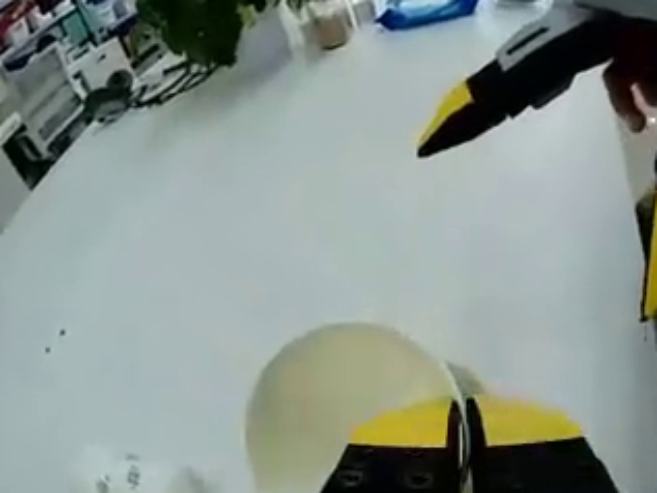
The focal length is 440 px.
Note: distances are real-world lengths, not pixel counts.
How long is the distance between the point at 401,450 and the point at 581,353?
0.668 ft

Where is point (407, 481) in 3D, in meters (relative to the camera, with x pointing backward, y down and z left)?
(-0.073, 0.044, -0.012)

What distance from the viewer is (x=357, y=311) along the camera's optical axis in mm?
327

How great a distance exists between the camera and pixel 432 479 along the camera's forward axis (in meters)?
0.073

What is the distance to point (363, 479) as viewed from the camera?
75 millimetres

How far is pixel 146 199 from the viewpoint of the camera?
59.3cm

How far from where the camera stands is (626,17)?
0.515ft

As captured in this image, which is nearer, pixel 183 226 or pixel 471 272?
pixel 471 272

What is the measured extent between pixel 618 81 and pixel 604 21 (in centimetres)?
3.9

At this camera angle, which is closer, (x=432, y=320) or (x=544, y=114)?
(x=432, y=320)

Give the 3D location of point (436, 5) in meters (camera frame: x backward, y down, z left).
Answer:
(-0.634, -0.400, -0.161)

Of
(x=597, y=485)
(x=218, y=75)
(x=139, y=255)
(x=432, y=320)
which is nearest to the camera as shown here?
(x=597, y=485)

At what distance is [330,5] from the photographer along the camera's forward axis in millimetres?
685

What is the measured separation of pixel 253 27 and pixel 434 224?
0.542 m

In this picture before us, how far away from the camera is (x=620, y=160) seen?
1.021ft

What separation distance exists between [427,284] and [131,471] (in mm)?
256

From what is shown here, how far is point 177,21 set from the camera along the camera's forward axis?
25.28 inches

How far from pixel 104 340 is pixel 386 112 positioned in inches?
16.38

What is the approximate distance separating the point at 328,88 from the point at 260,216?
0.254m

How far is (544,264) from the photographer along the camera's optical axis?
0.285 metres

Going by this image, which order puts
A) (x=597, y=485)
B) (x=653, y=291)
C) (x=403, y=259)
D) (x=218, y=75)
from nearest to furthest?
(x=597, y=485) → (x=653, y=291) → (x=403, y=259) → (x=218, y=75)

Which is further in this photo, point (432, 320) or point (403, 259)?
point (403, 259)

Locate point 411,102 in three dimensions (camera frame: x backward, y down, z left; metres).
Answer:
(-0.494, -0.171, -0.094)
